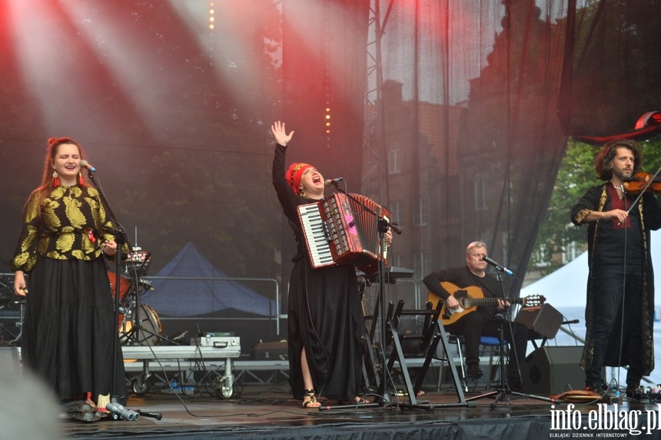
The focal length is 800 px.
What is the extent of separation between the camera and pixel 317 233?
5.27 m

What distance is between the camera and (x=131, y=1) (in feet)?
33.1

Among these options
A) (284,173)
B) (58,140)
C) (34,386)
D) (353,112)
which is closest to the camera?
(34,386)

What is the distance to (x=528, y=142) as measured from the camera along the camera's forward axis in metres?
8.49

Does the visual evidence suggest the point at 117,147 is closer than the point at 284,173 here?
No

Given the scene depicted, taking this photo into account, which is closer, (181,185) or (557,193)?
(181,185)

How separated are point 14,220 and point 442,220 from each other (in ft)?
16.8

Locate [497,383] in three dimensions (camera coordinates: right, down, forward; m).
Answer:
(1.76, 1.72, 8.44)

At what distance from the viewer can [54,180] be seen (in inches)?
183

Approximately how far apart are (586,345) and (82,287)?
11.2ft

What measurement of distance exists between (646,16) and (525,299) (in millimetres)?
3357

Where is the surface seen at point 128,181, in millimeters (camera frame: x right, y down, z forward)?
(-2558, -487, 10133)

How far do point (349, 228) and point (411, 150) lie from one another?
380cm

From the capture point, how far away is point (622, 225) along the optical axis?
5570 mm

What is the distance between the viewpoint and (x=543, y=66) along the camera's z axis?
8.35m

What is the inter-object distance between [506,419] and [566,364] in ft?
10.1

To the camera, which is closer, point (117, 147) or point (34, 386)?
point (34, 386)

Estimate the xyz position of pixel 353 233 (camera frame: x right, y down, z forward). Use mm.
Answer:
(152, 90, 5185)

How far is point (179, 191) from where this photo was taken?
10184 mm

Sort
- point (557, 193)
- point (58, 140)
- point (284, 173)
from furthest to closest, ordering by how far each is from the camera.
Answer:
1. point (557, 193)
2. point (284, 173)
3. point (58, 140)

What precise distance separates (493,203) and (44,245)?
5294 millimetres

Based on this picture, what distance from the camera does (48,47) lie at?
9.77 metres

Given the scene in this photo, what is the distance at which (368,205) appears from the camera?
210 inches
